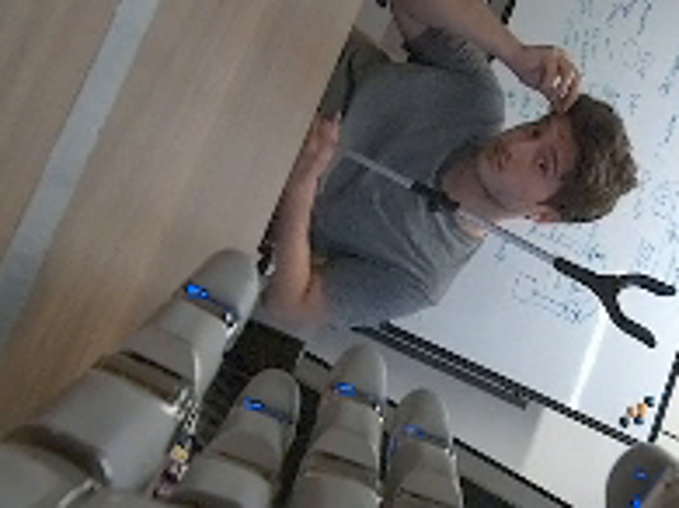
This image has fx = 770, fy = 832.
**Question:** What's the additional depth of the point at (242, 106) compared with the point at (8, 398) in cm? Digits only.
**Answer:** 10.9

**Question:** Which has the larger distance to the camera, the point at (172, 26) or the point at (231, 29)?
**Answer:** point at (231, 29)

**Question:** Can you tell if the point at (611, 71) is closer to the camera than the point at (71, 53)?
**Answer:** No

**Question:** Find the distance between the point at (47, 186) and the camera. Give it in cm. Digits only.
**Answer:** 19.6

